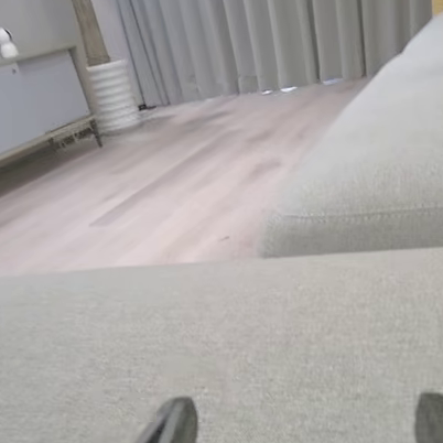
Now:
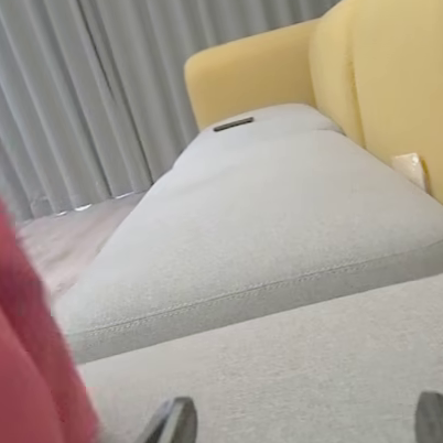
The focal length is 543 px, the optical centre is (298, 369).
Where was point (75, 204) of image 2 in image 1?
[282, 84]
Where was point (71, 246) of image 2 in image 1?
[272, 127]
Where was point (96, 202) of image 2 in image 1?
[302, 84]
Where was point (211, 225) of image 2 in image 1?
out of view
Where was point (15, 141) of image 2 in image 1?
[237, 10]
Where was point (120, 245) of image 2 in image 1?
[359, 123]
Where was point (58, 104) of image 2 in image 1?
out of view
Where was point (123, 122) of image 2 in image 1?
[349, 0]
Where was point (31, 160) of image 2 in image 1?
[248, 32]
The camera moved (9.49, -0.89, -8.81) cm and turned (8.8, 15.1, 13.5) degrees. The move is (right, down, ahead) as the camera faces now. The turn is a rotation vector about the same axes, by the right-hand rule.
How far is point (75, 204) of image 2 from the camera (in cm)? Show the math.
Match in image 1: (282, 84)
Lens distortion: small
With the camera's turn undone = (282, 84) rotated by (-8.8, -15.1, -13.5) degrees = (84, 198)
Parallax in x = 84 - 75 = 9 px, too small to triangulate
Estimated depth ≈ 366.6 cm
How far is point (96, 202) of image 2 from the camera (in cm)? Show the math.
Match in image 1: (302, 84)
Lens distortion: small
With the camera's turn undone = (302, 84) rotated by (-8.8, -15.1, -13.5) degrees = (104, 196)
Parallax in x = 104 - 96 = 8 px, too small to triangulate
Estimated depth ≈ 365.8 cm
